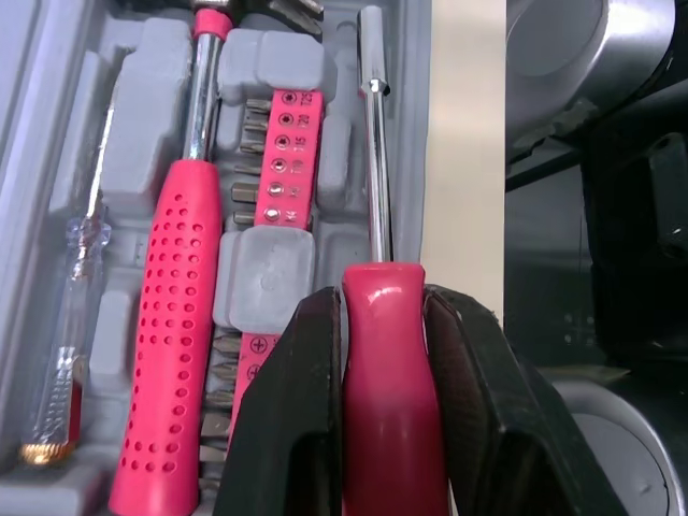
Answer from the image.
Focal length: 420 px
closest to lens, point (446, 272) or point (315, 295) ... point (315, 295)
closest to lens, point (570, 27) or point (156, 496) ... point (156, 496)
range to point (314, 167) ... 136 mm
the pink bit rack at (274, 139) distance from viewpoint ... 133 mm
point (242, 143) distance from viewpoint ... 138 mm
the pink bit rack at (274, 139) ↔ point (315, 295) distance ... 64 mm
lens-to-point (427, 44) distance ... 142 mm
